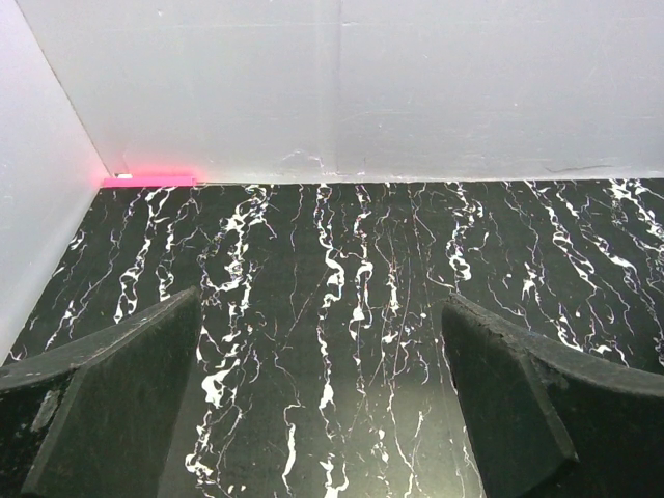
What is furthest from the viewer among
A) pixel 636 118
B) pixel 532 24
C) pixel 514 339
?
pixel 636 118

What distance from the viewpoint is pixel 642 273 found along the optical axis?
52.9cm

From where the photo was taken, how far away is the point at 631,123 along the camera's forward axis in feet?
1.951

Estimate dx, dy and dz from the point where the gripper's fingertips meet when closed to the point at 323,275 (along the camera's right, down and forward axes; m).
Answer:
(0.000, 0.013, 0.394)

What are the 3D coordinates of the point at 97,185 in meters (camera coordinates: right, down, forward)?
(-0.381, -0.111, 0.676)

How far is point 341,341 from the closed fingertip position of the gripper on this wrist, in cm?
34.1

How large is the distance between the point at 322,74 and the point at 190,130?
225 mm

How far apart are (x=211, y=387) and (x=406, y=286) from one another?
0.871ft

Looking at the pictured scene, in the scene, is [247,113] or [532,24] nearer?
[532,24]

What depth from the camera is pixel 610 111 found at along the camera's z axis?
1.910 ft

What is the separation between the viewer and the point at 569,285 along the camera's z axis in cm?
51.9

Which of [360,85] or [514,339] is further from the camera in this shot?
[360,85]

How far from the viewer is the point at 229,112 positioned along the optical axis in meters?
0.608

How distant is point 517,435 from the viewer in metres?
0.093

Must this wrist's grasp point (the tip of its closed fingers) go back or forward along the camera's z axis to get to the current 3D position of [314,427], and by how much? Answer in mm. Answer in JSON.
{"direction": "forward", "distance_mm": 265}

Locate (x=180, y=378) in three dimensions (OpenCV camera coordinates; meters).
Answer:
(-0.045, 0.040, 0.127)

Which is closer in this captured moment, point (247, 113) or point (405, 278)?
point (405, 278)

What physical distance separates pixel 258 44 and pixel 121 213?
0.331 meters

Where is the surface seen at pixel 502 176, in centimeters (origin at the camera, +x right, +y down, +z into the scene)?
(29.3, -12.3, 66.6)

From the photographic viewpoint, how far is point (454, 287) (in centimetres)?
52.4

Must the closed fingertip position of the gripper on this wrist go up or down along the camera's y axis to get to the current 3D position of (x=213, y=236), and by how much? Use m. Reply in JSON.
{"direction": "up", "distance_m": 0.042}

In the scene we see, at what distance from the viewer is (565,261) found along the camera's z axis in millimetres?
545

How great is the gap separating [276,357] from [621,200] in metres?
0.572

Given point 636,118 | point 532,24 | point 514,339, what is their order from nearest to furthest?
point 514,339 < point 532,24 < point 636,118

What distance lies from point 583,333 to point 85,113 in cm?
75.4

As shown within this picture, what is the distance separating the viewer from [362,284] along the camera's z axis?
53.2 cm

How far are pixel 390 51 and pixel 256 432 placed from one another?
0.491 m
